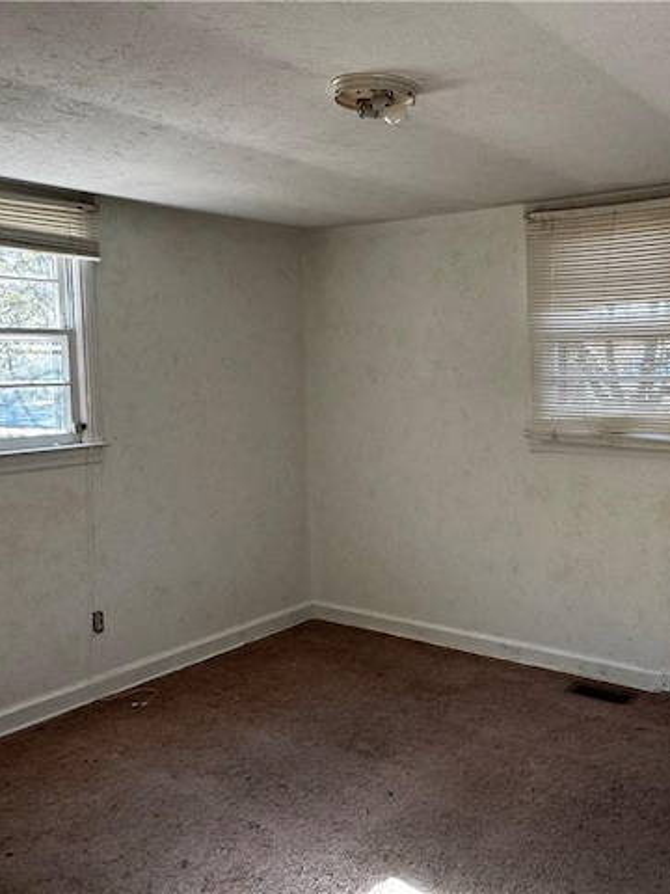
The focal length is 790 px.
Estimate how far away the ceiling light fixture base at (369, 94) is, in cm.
209.6
